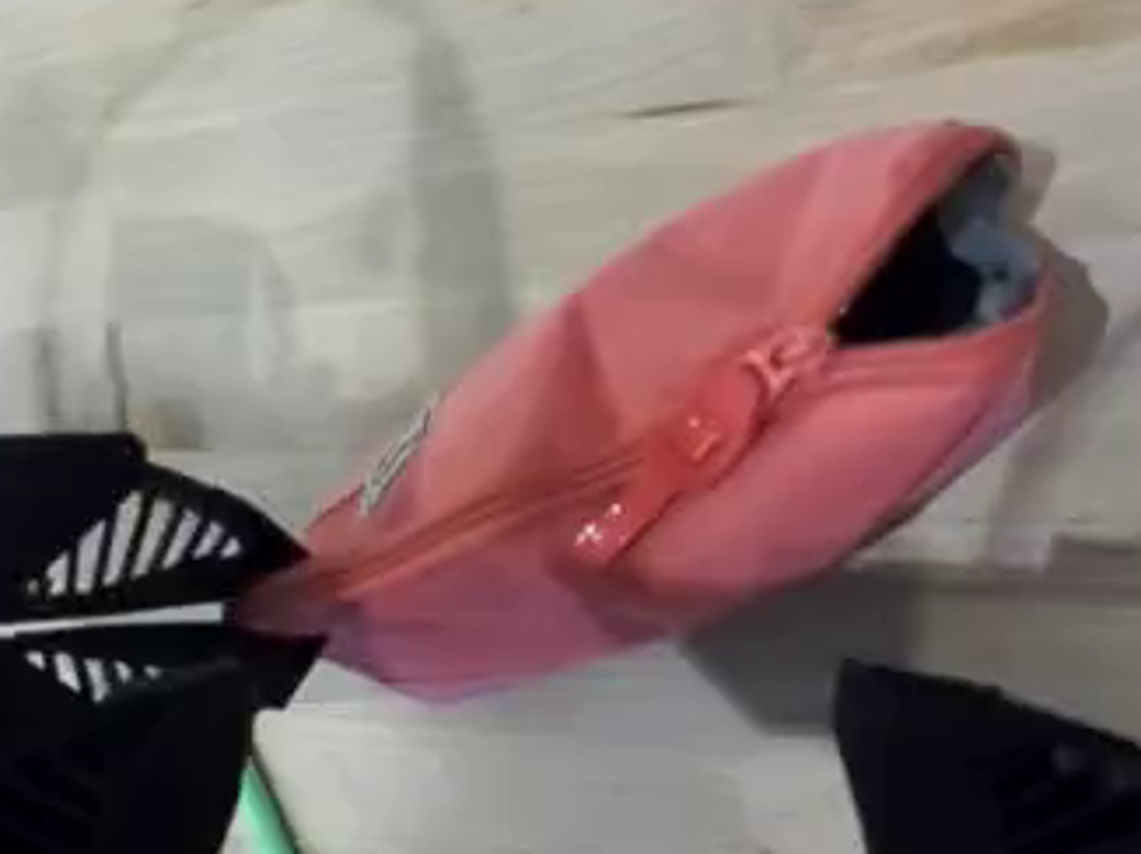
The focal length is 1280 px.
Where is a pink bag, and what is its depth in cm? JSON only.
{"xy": [722, 418], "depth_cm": 27.9}
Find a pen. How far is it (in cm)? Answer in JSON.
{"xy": [274, 841], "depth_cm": 44.3}
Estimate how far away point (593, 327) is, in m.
0.305
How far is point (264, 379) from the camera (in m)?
0.428
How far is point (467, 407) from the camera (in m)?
0.318
